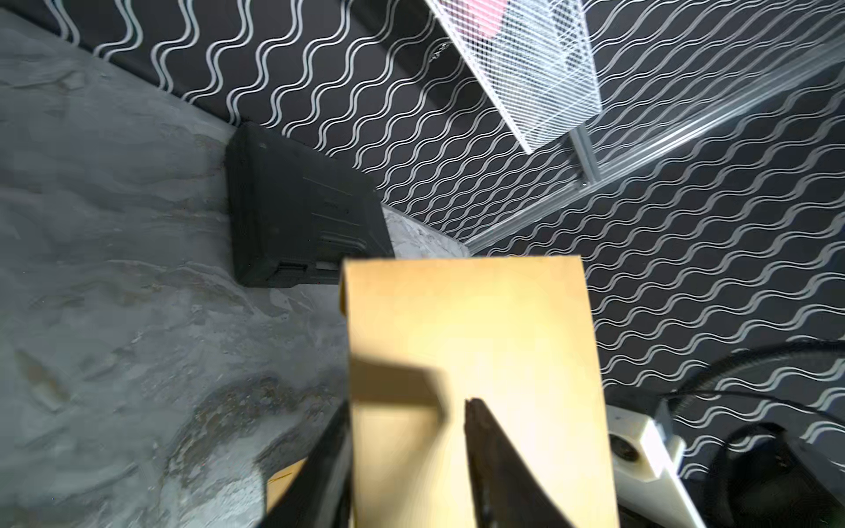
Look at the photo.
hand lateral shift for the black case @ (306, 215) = Left by 135 millimeters.
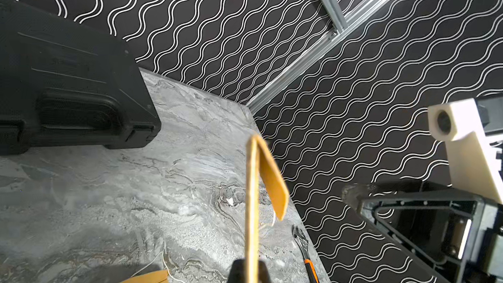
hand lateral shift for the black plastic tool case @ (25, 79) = Left by 241 millimeters.
